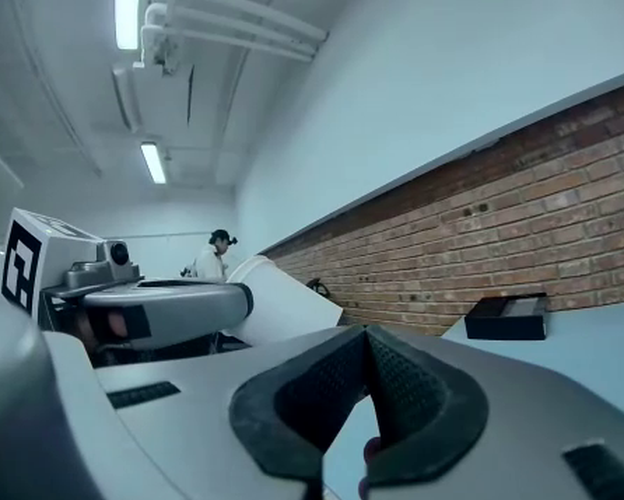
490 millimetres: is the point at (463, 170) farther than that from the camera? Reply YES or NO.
YES
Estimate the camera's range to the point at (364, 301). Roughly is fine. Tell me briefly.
Around 1362 millimetres.
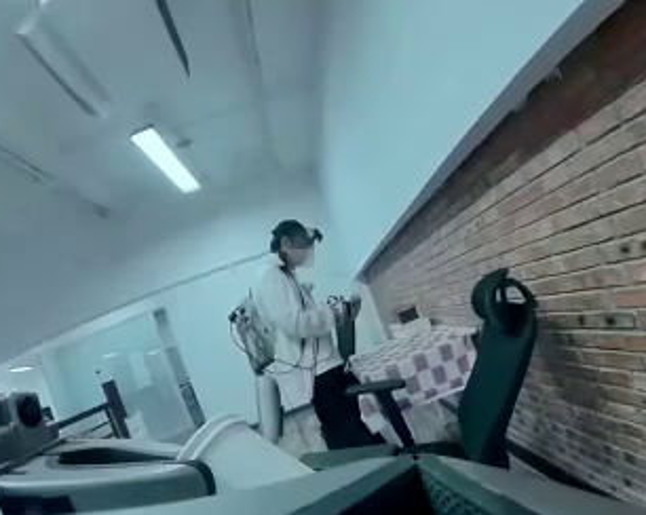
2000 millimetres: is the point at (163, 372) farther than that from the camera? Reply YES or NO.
YES
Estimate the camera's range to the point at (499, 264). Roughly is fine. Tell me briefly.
Around 1055 millimetres.
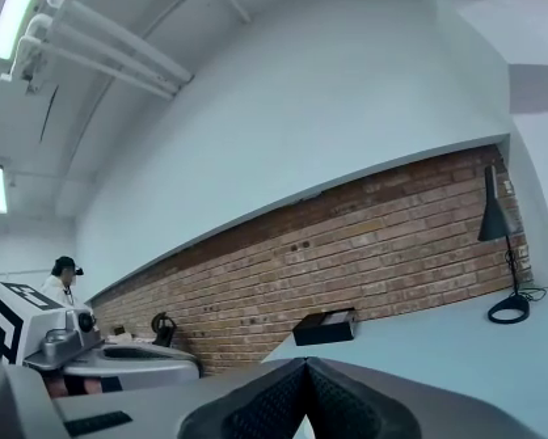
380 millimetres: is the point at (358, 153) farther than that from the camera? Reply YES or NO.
YES
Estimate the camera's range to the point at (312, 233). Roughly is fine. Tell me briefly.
Around 977 millimetres.
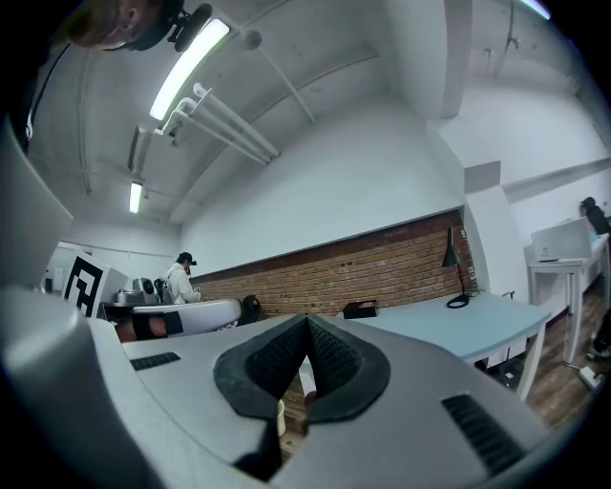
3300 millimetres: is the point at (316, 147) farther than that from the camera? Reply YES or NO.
NO
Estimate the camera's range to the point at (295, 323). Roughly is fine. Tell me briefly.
Around 96 millimetres.
